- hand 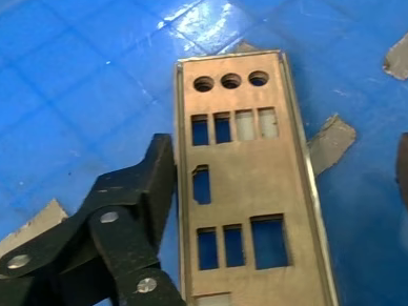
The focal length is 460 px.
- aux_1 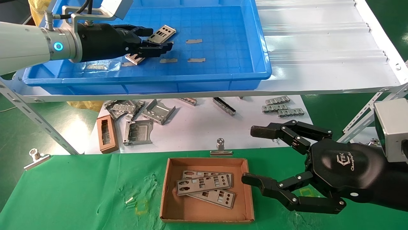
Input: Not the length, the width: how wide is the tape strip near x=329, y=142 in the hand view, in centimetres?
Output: 1.2 cm.
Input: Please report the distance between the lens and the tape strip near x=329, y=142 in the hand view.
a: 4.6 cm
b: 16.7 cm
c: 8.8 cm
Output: b
